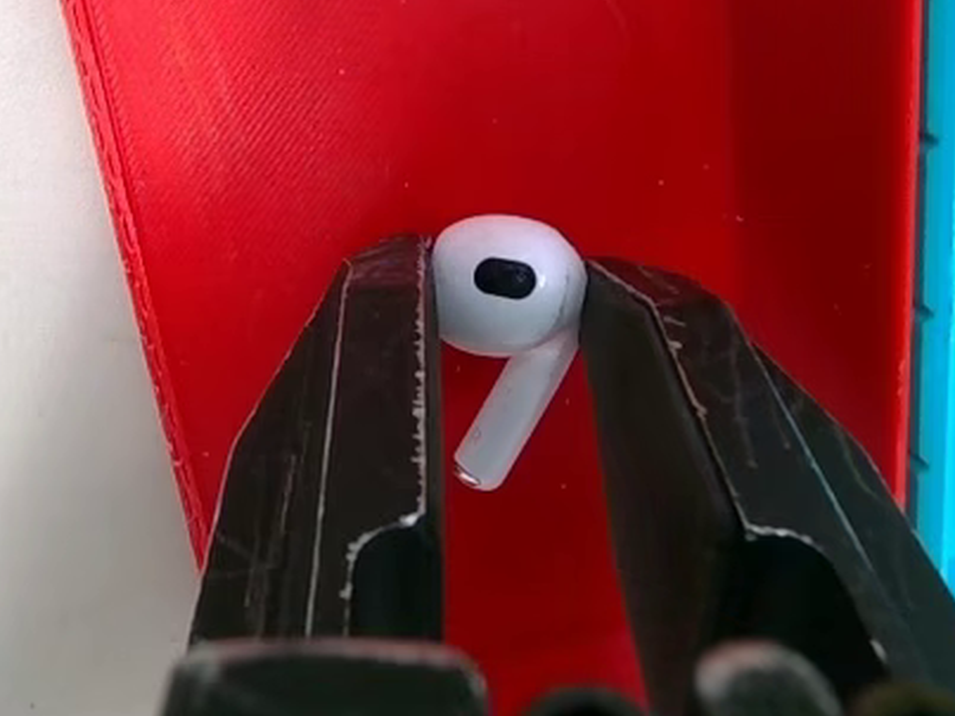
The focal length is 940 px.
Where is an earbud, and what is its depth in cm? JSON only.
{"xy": [510, 280], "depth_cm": 9.4}
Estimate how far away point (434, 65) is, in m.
0.101
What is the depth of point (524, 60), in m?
0.103
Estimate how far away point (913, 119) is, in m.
0.080
